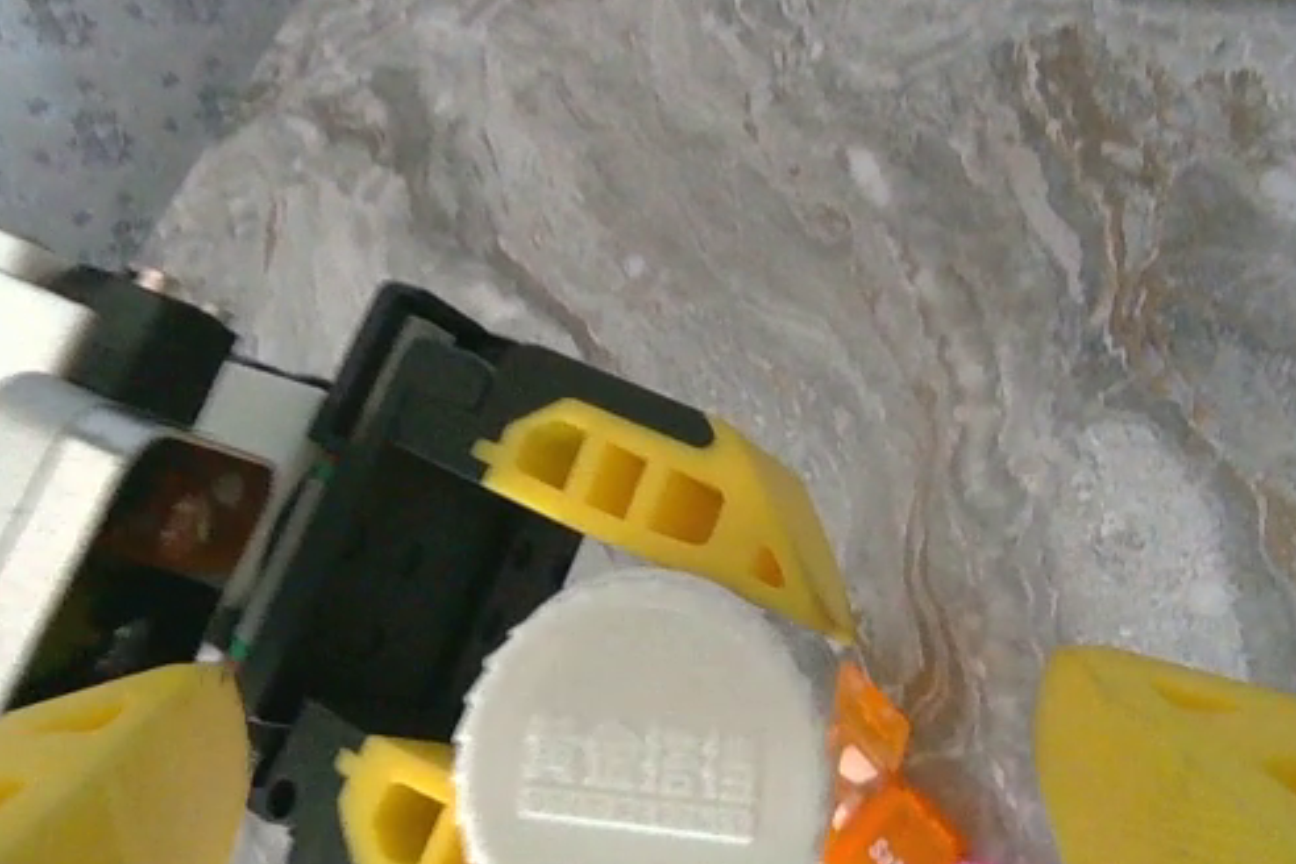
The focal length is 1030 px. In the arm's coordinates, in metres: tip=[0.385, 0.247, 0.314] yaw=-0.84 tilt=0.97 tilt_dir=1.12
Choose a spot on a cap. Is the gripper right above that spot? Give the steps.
Cap: at (638, 741)
Spot straight below the gripper: (731, 712)
Error right in the picture ~ -0.010 m
Error up in the picture ~ -0.003 m
Picture right, in the arm's axes = (cos(yaw), sin(yaw)) = (cos(-0.84), sin(-0.84)) = (0.667, -0.745)
Picture up, in the arm's axes = (-sin(yaw), cos(yaw)) = (0.745, 0.667)
Move = error right * picture right + error up * picture up = -0.010 * (0.667, -0.745) + (-0.003) * (0.745, 0.667) = (-0.009, 0.005) m
New position = tip + move = (0.385, 0.247) + (-0.009, 0.005) = (0.376, 0.252) m
Distance to move = sqrt((-0.009)**2 + 0.005**2) = 0.010 m
Lined up (within 0.02 m)? 0.010 < 0.02, so yes
